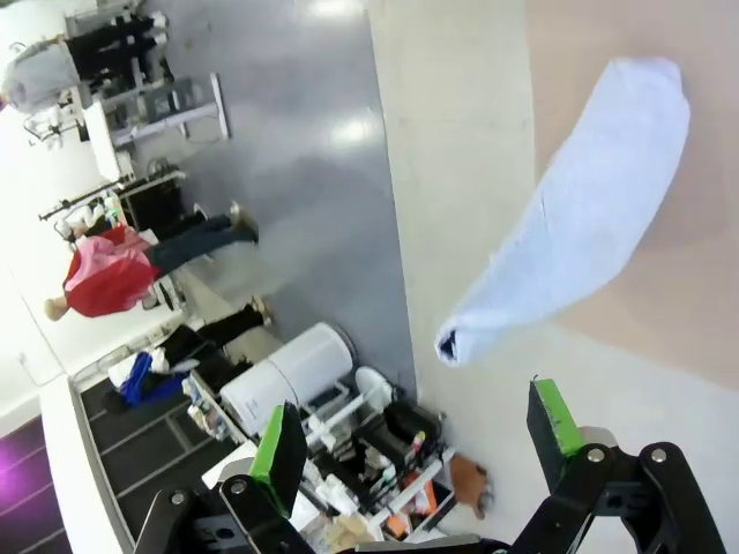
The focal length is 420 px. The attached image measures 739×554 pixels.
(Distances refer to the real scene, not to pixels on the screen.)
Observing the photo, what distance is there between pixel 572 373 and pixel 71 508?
496.3 centimetres

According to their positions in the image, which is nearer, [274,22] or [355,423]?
[274,22]

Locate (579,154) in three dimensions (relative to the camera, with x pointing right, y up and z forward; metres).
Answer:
(0.138, 0.083, 0.241)

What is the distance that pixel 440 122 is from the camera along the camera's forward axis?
4.634 ft

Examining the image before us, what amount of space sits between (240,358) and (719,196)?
548.3 centimetres

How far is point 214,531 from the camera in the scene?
0.088m

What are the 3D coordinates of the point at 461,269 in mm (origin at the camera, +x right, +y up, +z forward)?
(385, 47, 1688)

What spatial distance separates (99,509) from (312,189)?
13.367 feet

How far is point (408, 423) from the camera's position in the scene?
2430mm

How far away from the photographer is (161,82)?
3005 millimetres

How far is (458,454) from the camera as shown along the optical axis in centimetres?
243.0

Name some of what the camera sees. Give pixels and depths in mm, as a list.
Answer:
- light blue cone (589,219): 235 mm

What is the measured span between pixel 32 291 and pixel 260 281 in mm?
3548

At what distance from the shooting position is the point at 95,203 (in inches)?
153.69

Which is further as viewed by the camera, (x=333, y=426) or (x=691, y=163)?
(x=333, y=426)

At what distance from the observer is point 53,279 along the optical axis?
439.4 cm

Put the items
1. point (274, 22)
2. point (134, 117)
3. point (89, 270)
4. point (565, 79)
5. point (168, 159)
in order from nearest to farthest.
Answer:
point (565, 79) < point (274, 22) < point (89, 270) < point (134, 117) < point (168, 159)

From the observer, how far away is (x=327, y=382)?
106.34 inches
